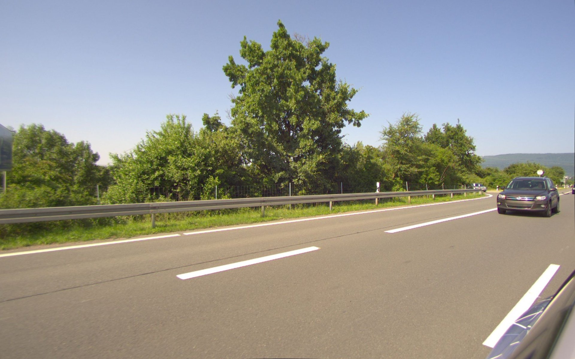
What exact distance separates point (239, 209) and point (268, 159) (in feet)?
13.2

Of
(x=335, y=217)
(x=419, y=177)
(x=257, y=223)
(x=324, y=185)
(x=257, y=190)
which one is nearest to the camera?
(x=257, y=223)

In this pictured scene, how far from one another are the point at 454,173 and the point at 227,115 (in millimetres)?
26438

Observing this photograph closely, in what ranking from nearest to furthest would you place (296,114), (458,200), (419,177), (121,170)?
(121,170) → (296,114) → (458,200) → (419,177)

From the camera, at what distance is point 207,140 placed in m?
12.3

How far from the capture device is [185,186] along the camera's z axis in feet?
41.1

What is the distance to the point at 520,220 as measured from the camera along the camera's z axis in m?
10.8

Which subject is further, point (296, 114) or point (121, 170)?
point (296, 114)

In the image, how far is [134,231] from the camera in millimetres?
8212

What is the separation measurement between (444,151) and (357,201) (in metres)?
16.2

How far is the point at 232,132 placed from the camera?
45.1 feet

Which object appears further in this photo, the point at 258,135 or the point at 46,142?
the point at 46,142

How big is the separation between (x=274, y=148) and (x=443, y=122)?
123 feet

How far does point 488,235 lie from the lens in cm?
785

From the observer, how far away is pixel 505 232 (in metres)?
8.33

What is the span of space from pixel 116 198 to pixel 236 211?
452 centimetres

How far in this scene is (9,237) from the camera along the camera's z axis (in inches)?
276

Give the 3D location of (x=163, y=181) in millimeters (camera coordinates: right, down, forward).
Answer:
(-4955, 216, 12231)

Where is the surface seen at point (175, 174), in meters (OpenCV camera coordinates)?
(-4.05, -0.04, 11.12)

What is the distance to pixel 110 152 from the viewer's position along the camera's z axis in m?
13.0

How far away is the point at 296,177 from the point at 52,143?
48.9 ft

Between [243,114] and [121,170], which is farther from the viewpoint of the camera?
[243,114]

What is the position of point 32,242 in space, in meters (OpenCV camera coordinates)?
(-5.72, 1.46, 6.76)
